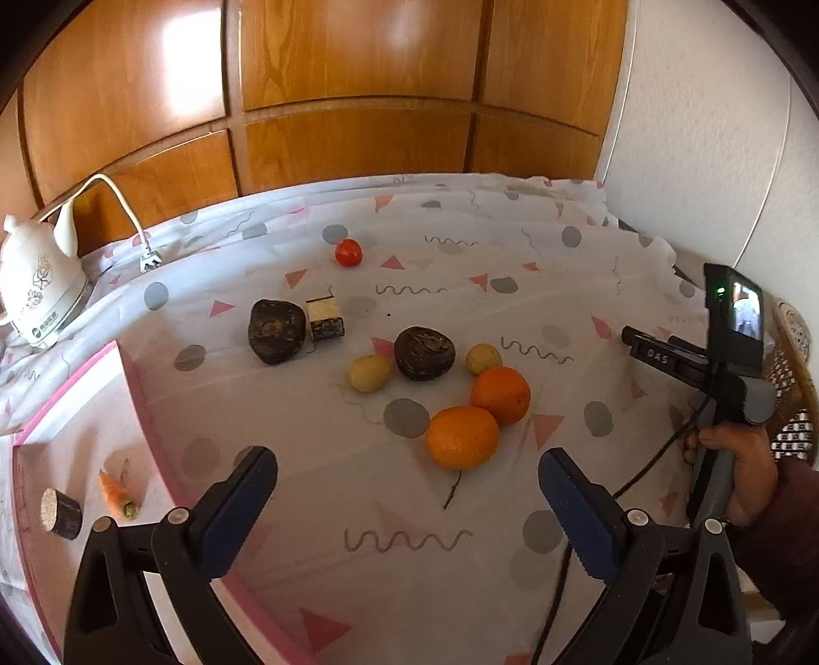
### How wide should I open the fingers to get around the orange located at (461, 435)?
4.1 centimetres.

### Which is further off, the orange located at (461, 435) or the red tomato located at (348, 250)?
The red tomato.

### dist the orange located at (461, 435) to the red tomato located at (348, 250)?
22.5 centimetres.

